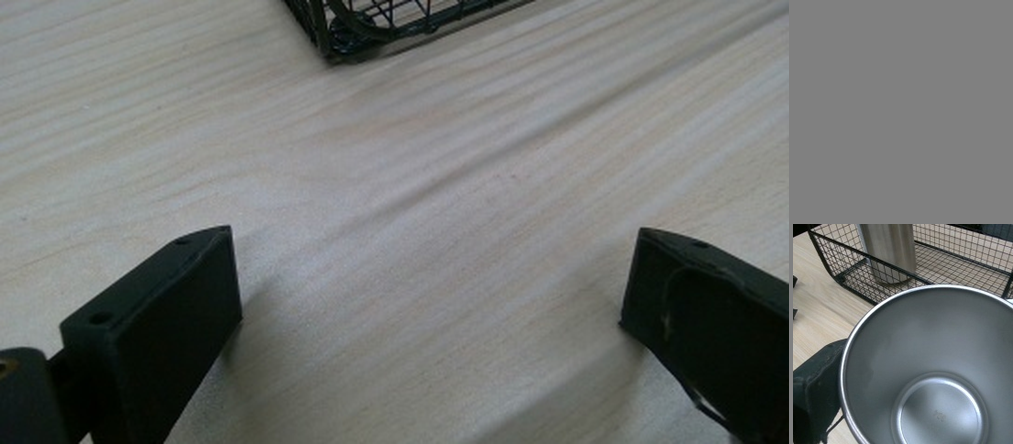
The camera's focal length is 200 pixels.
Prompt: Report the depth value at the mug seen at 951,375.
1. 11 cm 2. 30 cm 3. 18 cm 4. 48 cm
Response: 1.

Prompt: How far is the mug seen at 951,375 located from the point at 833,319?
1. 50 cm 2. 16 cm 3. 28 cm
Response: 3.

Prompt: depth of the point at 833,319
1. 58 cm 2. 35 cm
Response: 2.

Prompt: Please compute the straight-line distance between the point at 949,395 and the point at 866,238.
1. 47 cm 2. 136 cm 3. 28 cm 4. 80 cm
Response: 3.

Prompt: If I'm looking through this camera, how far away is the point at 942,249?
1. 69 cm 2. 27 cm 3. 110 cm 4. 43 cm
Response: 4.

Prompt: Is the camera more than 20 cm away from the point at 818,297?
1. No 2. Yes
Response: 2.

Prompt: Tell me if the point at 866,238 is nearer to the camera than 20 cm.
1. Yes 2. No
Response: 2.

